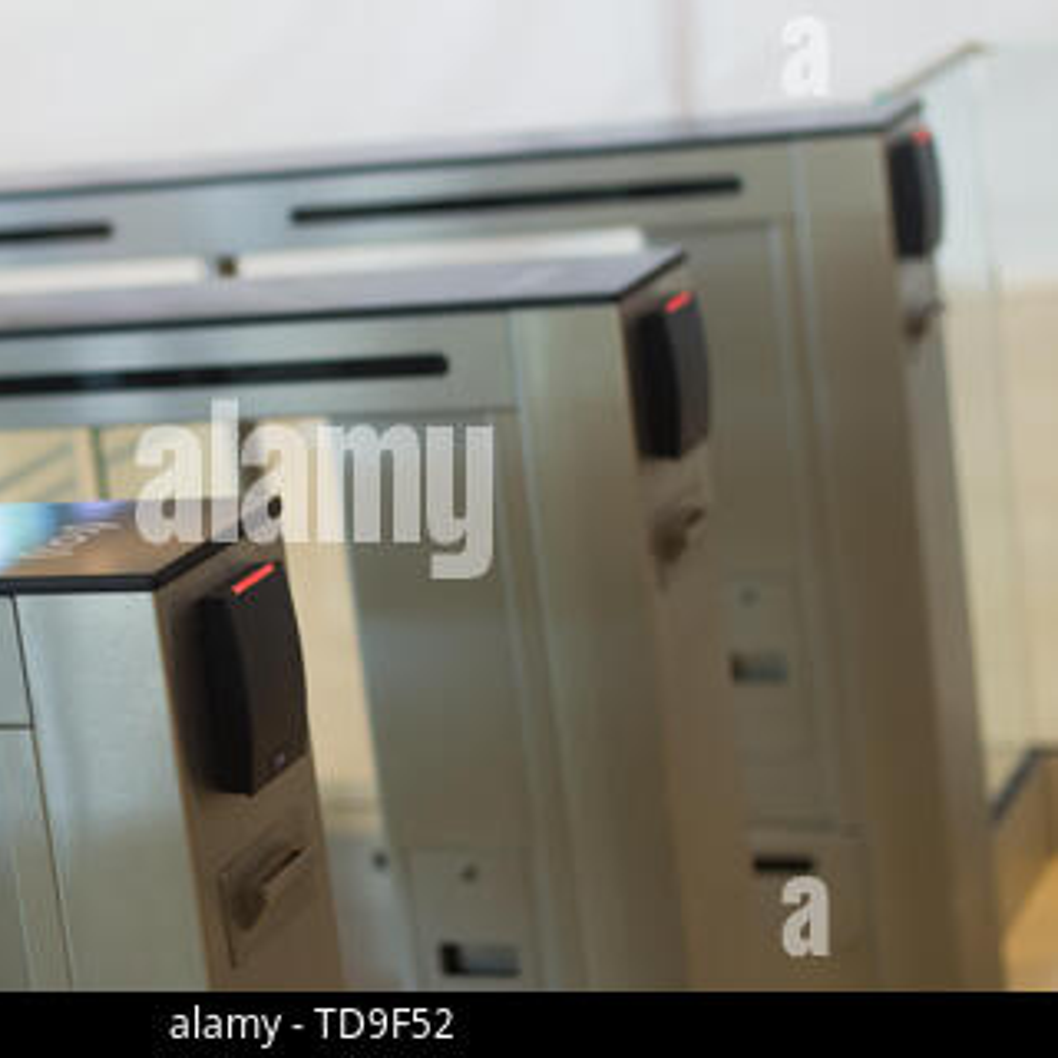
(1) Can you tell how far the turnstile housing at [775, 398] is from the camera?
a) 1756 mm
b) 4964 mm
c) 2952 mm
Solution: c)
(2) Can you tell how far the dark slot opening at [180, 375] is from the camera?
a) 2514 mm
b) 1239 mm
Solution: a)
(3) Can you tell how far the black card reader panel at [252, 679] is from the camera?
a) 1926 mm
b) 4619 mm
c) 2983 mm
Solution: a)
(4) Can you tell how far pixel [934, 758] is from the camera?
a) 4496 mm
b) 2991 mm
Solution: b)
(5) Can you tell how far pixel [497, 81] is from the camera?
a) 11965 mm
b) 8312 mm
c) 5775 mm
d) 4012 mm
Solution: d)
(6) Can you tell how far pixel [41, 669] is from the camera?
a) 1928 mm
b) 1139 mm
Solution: a)
